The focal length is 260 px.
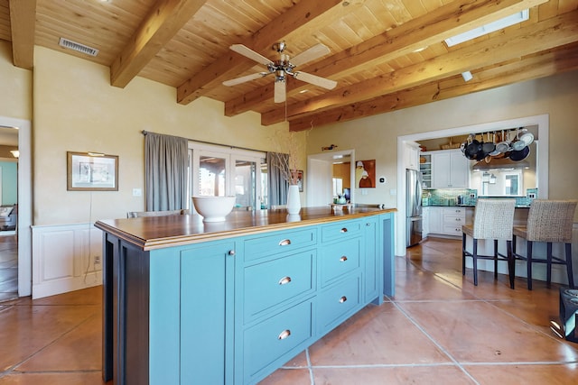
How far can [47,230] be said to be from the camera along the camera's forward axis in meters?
2.93

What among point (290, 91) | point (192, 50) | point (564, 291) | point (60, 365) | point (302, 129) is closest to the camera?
point (60, 365)

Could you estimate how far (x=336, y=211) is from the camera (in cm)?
247

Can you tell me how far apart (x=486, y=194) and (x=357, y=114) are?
4246mm

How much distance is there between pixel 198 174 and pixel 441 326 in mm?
3797

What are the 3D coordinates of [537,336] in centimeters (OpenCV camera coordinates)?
(196, 114, 207)

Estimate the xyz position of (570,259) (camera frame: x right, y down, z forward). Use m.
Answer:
(3.21, 0.76, 2.99)

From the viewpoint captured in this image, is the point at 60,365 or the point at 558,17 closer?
the point at 60,365

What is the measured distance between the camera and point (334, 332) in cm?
215

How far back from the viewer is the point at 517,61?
316cm

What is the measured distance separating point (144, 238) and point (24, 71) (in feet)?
11.3

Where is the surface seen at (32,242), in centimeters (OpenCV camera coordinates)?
(-284, 55, 289)

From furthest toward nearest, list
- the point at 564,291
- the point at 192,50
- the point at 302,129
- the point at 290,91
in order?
the point at 302,129 → the point at 290,91 → the point at 192,50 → the point at 564,291

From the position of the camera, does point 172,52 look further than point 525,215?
No

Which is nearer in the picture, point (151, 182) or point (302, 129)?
point (151, 182)

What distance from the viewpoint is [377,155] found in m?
5.01

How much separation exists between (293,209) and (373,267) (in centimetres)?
104

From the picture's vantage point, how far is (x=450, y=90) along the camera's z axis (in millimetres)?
3836

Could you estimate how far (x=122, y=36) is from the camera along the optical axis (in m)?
2.67

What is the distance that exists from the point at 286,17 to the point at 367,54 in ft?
3.18

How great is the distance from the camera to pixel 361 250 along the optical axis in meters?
2.33

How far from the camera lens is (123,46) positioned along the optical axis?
2.86 metres

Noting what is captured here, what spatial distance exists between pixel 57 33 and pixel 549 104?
5779 millimetres
